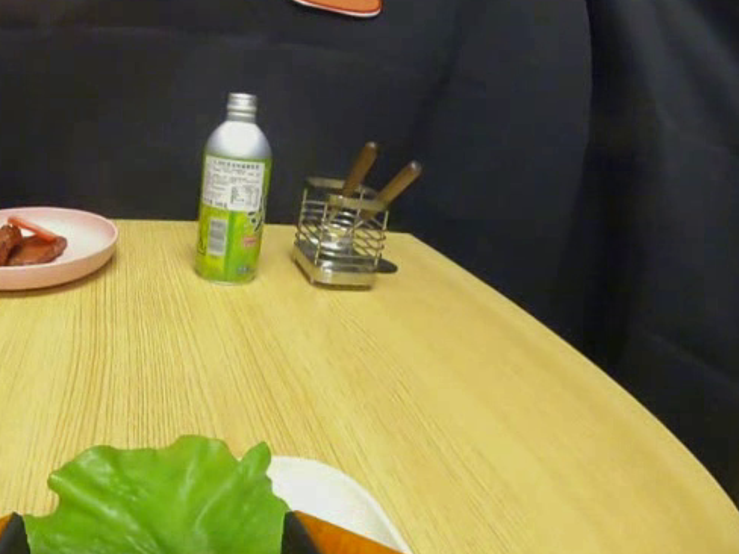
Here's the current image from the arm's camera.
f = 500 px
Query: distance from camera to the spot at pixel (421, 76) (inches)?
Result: 29.8 inches
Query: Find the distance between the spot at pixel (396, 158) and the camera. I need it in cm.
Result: 80.7 centimeters
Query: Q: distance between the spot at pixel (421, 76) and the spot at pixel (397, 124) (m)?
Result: 0.106 meters
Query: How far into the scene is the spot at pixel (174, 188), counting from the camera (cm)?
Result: 69.9 centimeters
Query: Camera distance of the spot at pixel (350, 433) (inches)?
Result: 10.7 inches
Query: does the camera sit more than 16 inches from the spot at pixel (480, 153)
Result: yes
